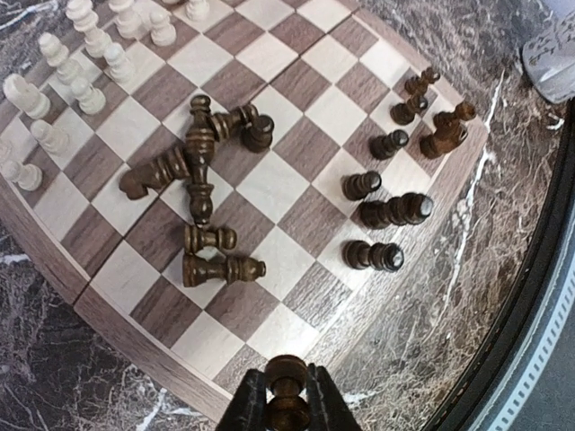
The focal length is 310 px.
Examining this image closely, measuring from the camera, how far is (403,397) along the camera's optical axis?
198 mm

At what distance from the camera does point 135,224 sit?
0.156 m

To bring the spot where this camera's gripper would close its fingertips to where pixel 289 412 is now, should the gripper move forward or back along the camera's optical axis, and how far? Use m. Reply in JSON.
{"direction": "back", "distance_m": 0.017}

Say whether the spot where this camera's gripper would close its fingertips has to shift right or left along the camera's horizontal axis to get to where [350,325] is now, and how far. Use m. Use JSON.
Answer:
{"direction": "right", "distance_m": 0.040}

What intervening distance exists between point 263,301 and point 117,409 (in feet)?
0.447

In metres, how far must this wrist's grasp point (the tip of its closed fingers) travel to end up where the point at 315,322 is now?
0.078

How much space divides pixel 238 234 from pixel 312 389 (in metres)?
0.102

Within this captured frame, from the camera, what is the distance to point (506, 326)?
0.221m

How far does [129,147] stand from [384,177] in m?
0.153

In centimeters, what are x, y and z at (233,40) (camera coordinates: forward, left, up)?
(17.4, 3.0, 11.3)

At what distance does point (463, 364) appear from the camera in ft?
0.687

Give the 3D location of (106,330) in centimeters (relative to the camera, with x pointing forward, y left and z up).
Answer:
(14.7, 9.8, -6.4)

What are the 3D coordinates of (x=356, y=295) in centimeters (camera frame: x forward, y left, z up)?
(17.3, -4.5, -4.6)

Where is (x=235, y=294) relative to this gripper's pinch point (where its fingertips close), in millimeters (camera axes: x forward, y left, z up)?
(69, 26, 12)

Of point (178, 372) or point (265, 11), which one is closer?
point (178, 372)

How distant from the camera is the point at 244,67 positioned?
174 mm

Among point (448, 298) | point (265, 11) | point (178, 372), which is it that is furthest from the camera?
point (448, 298)

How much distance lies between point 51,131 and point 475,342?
343 mm

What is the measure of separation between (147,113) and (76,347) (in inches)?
6.30

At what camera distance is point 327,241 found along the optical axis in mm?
173

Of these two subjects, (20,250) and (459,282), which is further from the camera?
(459,282)

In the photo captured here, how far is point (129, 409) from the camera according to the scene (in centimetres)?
16.6

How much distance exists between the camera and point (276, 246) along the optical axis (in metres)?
0.168

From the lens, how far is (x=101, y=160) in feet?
0.509

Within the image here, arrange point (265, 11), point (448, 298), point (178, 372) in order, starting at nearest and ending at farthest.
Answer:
point (178, 372), point (265, 11), point (448, 298)

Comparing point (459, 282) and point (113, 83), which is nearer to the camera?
point (113, 83)

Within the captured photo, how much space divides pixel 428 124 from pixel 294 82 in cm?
9.8
